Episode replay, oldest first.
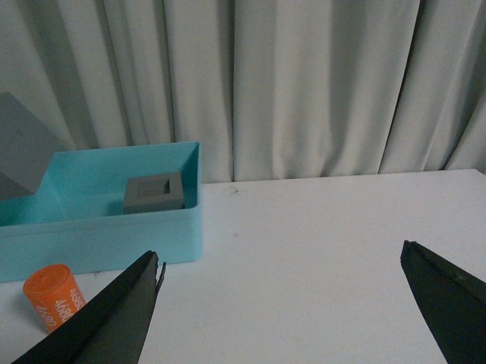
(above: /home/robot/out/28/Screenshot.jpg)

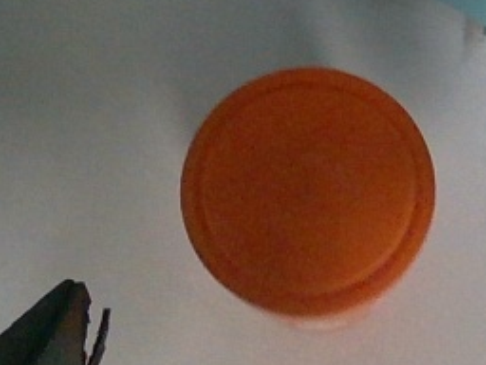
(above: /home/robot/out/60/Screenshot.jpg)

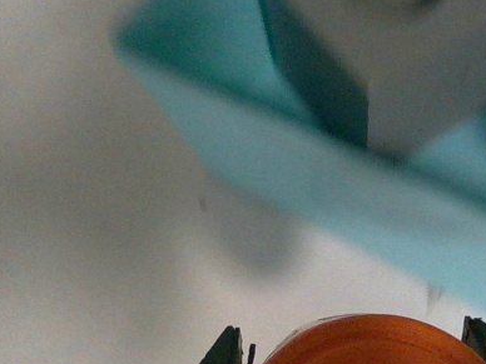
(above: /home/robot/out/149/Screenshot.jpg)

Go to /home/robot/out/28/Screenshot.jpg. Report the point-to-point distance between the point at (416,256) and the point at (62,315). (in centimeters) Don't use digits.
Thirty-seven centimetres
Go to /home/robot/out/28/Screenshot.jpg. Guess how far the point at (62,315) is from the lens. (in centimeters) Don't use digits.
Thirty-four centimetres
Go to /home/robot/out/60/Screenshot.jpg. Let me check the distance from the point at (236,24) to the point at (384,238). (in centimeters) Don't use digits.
Twelve centimetres
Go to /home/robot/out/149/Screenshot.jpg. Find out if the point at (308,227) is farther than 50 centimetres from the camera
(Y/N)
N
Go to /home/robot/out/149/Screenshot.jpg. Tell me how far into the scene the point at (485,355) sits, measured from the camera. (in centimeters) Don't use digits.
Eight centimetres
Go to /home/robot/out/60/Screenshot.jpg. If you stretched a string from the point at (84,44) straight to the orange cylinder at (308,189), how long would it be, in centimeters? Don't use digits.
Thirteen centimetres
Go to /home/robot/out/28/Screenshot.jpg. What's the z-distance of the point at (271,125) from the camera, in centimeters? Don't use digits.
Fifty-eight centimetres
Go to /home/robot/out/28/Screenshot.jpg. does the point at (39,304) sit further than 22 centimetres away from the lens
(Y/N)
Y
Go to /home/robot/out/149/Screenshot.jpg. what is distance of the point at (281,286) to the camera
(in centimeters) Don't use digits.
Twenty-six centimetres
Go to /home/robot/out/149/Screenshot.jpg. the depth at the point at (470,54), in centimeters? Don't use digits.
Twenty-two centimetres
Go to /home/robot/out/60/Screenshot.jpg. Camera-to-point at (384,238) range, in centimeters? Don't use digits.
Fourteen centimetres
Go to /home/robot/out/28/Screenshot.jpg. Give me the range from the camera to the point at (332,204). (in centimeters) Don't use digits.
Fifty-eight centimetres
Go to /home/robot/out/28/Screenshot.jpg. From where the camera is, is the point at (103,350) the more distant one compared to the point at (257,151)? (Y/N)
N
